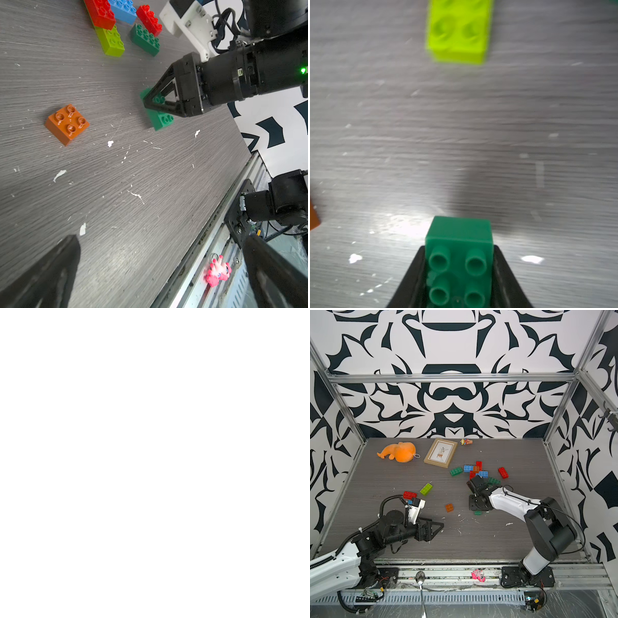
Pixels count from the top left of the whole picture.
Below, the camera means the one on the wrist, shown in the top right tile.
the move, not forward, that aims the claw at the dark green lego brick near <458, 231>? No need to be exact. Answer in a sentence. That's 0 centimeters to the left and 2 centimeters up.
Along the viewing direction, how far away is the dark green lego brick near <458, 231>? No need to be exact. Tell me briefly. Close to 8 centimeters.
